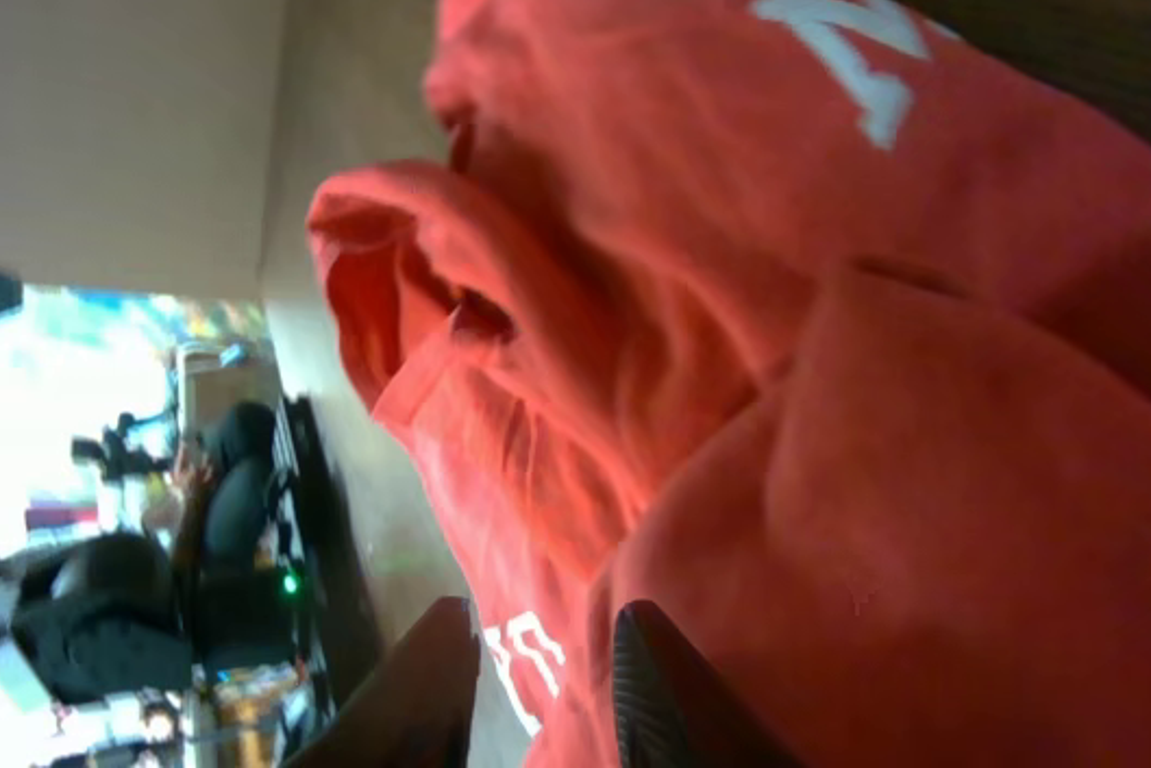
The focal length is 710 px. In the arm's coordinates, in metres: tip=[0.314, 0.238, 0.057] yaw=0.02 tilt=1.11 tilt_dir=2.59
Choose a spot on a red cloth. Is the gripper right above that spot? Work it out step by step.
Red cloth: at (793, 331)
Where the gripper would land: (763, 596)
Gap right in the picture ~ -0.001 m
Gap up in the picture ~ 0.044 m
Picture right, in the arm's axes = (cos(yaw), sin(yaw)) = (cos(0.02), sin(0.02)) = (1.000, 0.020)
Picture up, in the arm's axes = (-sin(yaw), cos(yaw)) = (-0.020, 1.000)
Move = gap right * picture right + gap up * picture up = -0.001 * (1.000, 0.020) + 0.044 * (-0.020, 1.000) = (-0.002, 0.044) m
Goal = tip + move = (0.314, 0.238) + (-0.002, 0.044) = (0.312, 0.282) m
Distance to move = sqrt((-0.002)**2 + 0.044**2) = 0.044 m
Lined up (within 0.02 m)? 0.044 >= 0.02, so no
